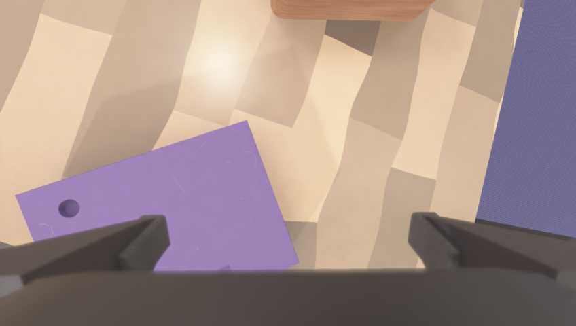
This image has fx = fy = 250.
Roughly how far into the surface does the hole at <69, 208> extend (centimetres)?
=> 0.6 centimeters
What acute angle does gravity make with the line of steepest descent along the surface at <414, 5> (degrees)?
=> 0 degrees
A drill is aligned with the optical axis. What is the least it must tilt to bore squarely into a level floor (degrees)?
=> 11 degrees
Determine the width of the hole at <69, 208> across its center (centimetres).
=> 1.2 centimeters
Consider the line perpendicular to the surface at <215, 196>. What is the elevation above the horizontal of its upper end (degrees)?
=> 90 degrees
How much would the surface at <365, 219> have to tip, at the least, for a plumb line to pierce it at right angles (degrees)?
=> 0 degrees
